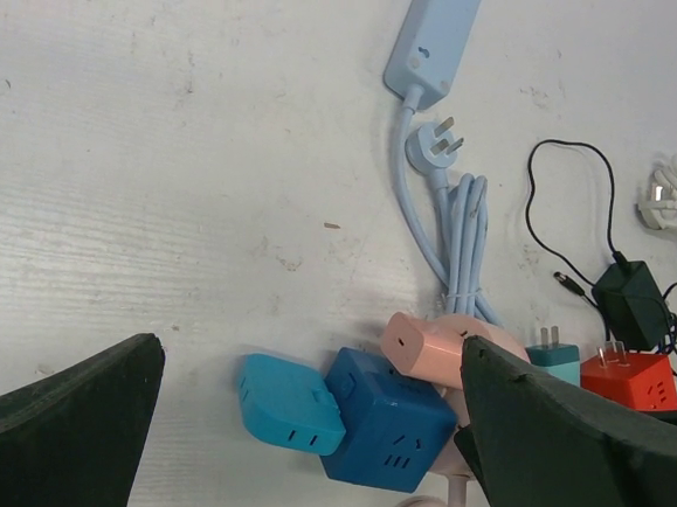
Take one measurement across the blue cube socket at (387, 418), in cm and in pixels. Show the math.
Actual size ≈ 6.6 cm
Edge pixels: (373, 486), (397, 372)
Size in the image = √((397 − 373)² + (486 − 372)²) = 116 px
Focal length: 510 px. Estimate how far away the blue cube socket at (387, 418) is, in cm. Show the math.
Depth = focal length × actual size / size in the image = 510 × 6.6 / 116 = 29.0 cm
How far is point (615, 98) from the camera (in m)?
0.498
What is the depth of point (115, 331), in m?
0.285
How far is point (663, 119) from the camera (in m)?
0.533
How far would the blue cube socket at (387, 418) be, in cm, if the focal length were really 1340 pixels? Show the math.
Depth = focal length × actual size / size in the image = 1340 × 6.6 / 116 = 76.2 cm
